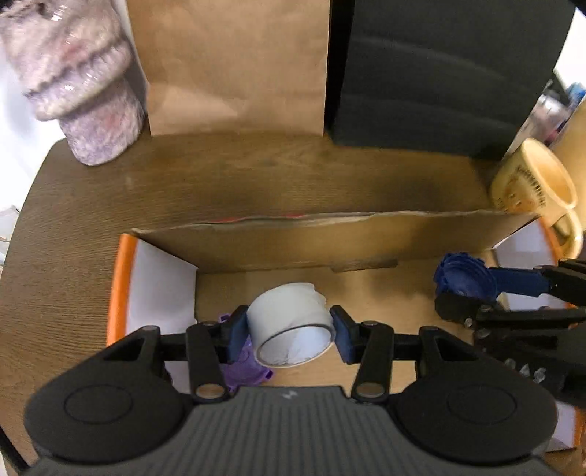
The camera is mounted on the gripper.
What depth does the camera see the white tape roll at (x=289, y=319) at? 122 mm
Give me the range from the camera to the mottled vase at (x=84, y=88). 172 mm
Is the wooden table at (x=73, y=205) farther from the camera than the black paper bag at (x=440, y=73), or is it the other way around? the wooden table
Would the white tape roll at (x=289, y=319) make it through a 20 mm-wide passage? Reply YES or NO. NO
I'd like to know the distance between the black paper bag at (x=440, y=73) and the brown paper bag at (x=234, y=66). 200 mm
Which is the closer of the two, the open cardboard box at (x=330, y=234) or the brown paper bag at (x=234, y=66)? the open cardboard box
